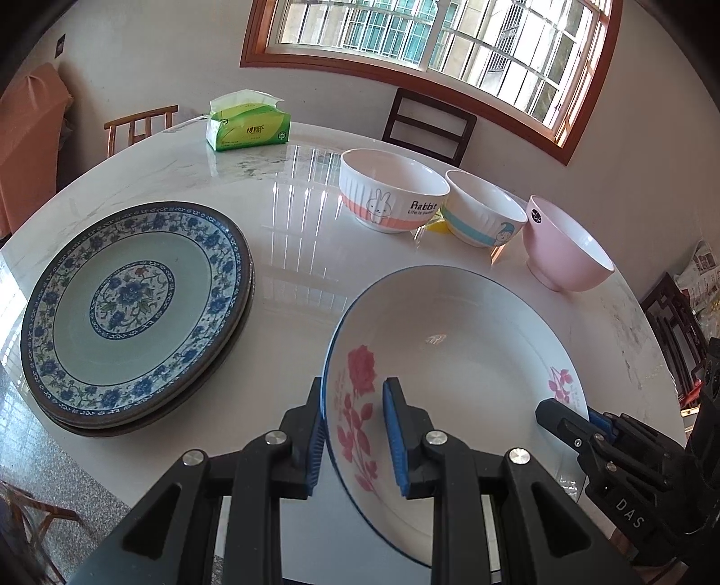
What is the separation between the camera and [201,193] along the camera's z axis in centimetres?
26.3

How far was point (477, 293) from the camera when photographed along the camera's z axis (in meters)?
0.171

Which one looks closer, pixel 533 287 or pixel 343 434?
pixel 343 434

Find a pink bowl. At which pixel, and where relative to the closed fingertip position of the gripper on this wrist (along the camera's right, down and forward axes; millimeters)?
(565,245), offset (229, -106, 100)

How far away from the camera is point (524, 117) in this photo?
850 millimetres

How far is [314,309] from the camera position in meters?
0.192

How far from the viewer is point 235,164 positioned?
0.326 m

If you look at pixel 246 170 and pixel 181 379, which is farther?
pixel 246 170

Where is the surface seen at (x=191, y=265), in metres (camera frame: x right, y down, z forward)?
(-0.119, -0.033, 0.174)

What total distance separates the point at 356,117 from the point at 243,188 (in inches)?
36.32

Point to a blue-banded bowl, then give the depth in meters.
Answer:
(484, 207), 0.247 meters

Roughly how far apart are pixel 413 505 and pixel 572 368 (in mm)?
139

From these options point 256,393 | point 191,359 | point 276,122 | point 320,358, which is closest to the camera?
point 191,359

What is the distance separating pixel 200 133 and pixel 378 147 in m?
0.377

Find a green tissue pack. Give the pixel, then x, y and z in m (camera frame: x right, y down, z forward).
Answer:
(248,124), at (-0.170, -0.297, 0.343)

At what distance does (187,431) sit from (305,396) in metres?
0.071

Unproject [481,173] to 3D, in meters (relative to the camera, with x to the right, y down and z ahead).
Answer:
(0.557, -0.609, 1.018)

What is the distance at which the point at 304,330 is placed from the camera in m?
0.179

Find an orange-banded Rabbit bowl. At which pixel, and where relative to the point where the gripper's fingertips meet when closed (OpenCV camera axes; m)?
(392, 196), offset (0.032, -0.132, 0.089)

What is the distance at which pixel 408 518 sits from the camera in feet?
0.309

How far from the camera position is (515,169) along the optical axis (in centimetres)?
96.8
